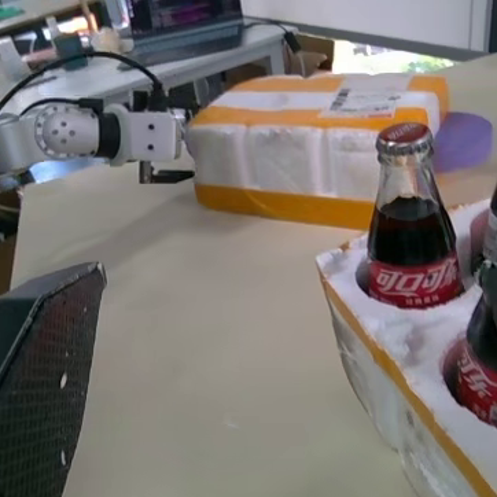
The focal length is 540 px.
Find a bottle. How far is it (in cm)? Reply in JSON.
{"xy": [409, 271], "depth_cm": 28.5}
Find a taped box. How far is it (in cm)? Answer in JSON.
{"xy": [282, 147], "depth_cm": 52.2}
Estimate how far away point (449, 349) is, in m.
0.260
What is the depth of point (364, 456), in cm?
32.3
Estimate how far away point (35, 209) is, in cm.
73.3
